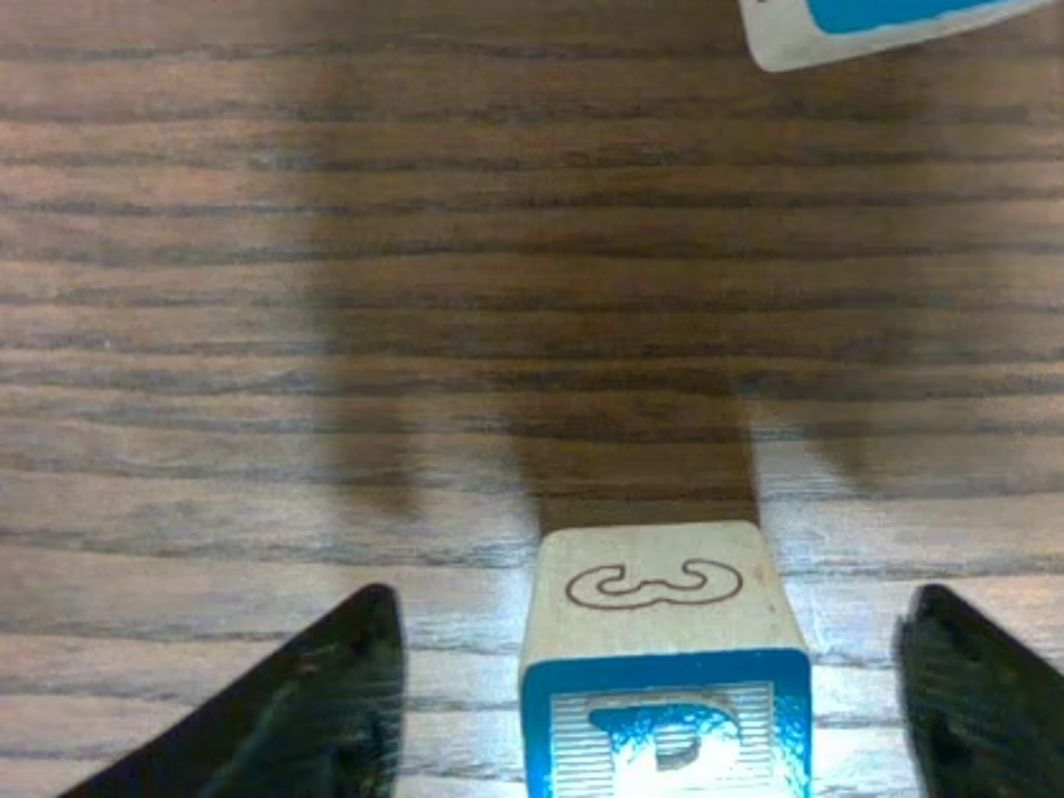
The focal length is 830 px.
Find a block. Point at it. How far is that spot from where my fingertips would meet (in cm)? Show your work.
Where the fingertips would meet: at (637, 632), depth ≈ 9.5 cm
Block: at (667, 661), depth ≈ 8.3 cm
Forward = object depth - fingertip depth = 8.3 - 9.5 = -1.2 cm
Right of the fingertips ≈ 0.3 cm
Down from the fingertips ≈ -0.1 cm
Total distance = √(forward² + right² + down²) = √((-1.2)² + 0.3² + (-0.1)²) = 1.2 cm
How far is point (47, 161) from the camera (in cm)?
9.9
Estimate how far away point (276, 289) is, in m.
0.103
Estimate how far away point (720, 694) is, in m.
0.084
